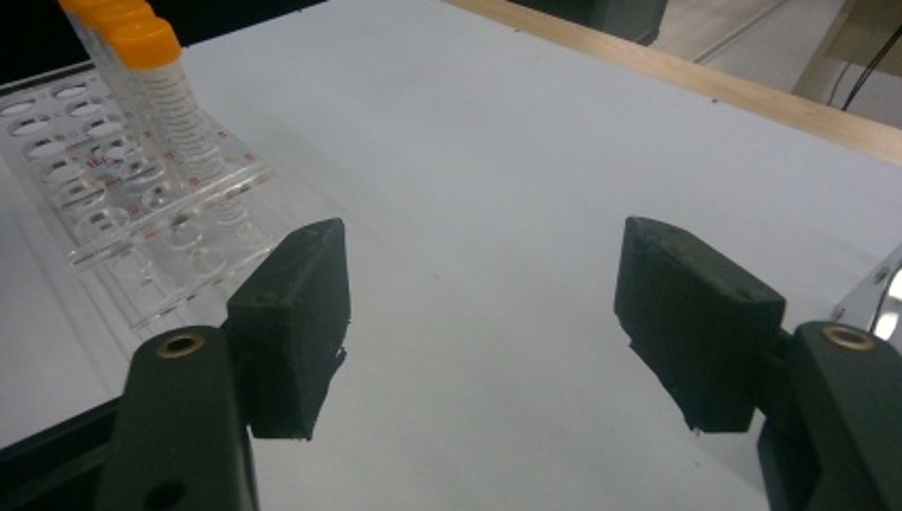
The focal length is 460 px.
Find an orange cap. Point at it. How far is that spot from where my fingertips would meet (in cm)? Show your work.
Where the fingertips would meet: at (486, 291), depth ~ 11.2 cm
Orange cap: at (141, 39), depth ~ 16.1 cm
Ahead = object depth - fingertip depth = 16.1 - 11.2 = 4.9 cm
Right of the fingertips ~ -11.7 cm
Down from the fingertips ~ -8.5 cm
Straight-line distance = sqrt(ahead**2 + right**2 + down**2) = sqrt(4.9**2 + (-11.7)**2 + (-8.5)**2) = 15.3 cm
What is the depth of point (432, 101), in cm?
36.3
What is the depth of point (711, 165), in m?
0.308
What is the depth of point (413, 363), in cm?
20.8
